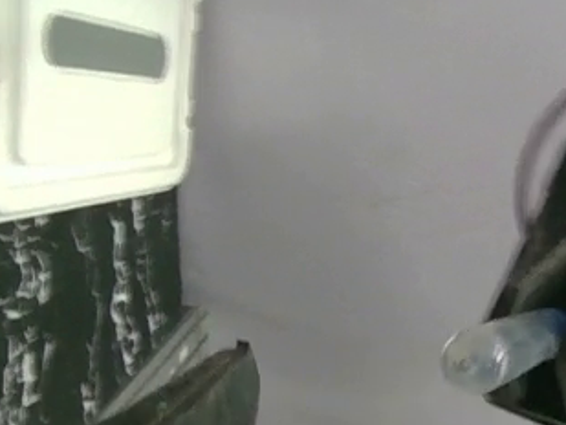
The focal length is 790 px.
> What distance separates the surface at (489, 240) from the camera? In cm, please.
73 centimetres
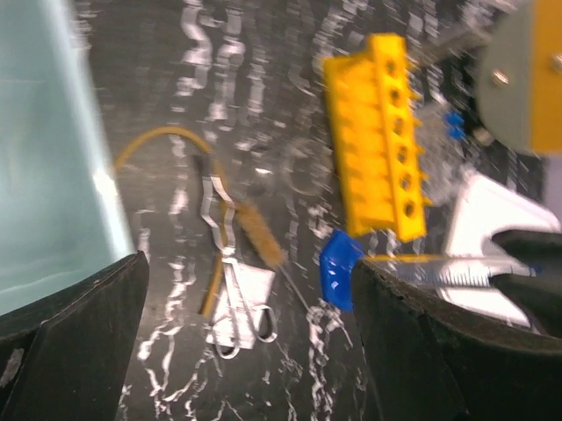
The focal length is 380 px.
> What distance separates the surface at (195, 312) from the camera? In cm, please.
42 centimetres
